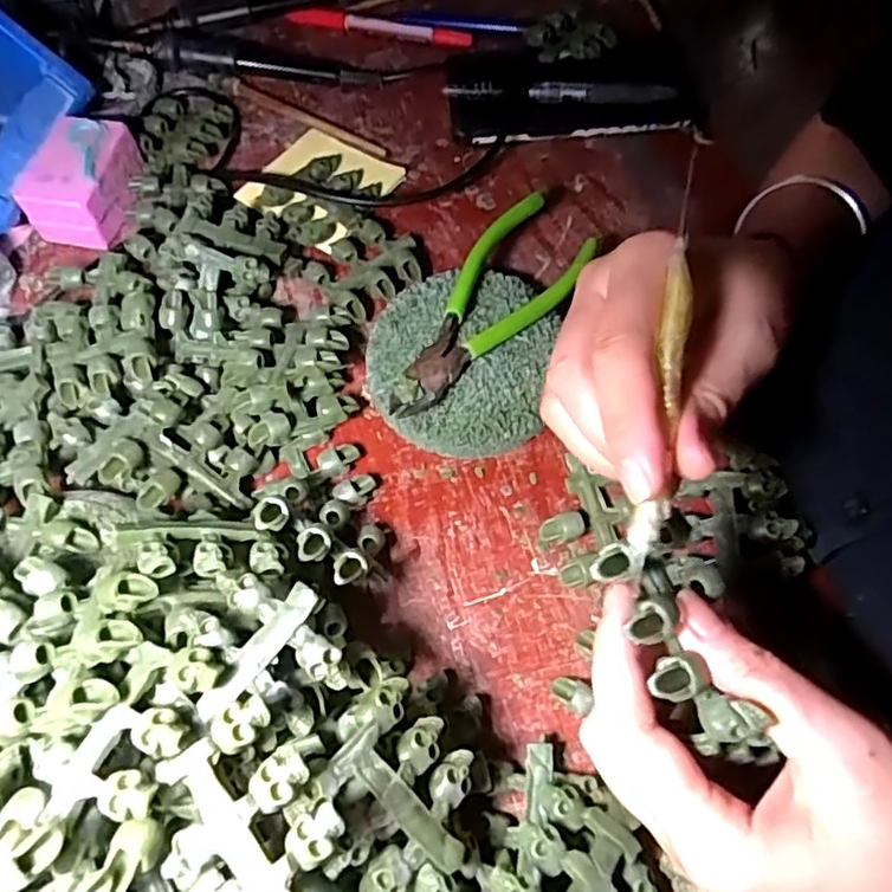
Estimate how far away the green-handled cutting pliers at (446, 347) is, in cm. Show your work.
Edges: (391, 413), (598, 239)
True size across the line of sight: about 14.0 cm
Size in pixels = sqrt((598 - 391)^2 + (413 - 239)^2) = 270 px
Focal length: about 700 px
Distance from the camera = focal length * true size / size in pixels = 700 * 14.0 / 270 = 36.3 cm
